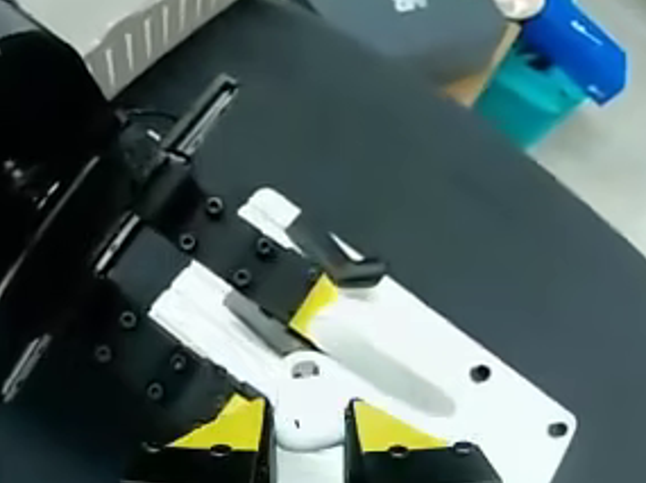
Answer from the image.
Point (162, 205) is 6.9 in above the table.
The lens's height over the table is 12.1 in.
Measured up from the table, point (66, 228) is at 6.9 in.
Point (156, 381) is 6.3 in above the table.
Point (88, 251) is 6.6 in above the table.
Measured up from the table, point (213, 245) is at 6.7 in.
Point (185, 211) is 6.8 in above the table.
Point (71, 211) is 7.0 in above the table.
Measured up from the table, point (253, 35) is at 0.0 in.
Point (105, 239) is 6.6 in above the table.
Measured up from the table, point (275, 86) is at 0.0 in.
